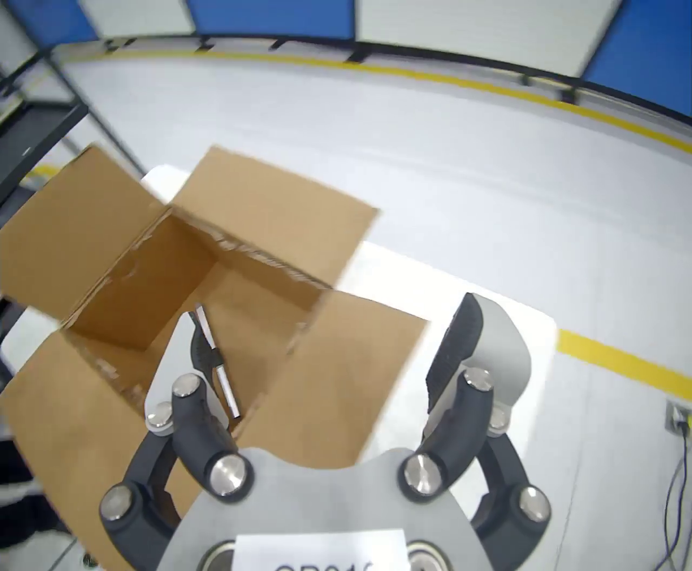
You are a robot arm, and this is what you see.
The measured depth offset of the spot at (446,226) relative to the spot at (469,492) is 88.4 centimetres.
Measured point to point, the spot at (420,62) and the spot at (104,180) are 224.8 centimetres apart.
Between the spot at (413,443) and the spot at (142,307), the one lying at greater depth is the spot at (142,307).
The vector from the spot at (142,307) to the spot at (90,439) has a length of 21.8 centimetres.
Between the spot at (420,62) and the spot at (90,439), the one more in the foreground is the spot at (90,439).
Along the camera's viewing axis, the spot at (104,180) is 34.3 centimetres out.
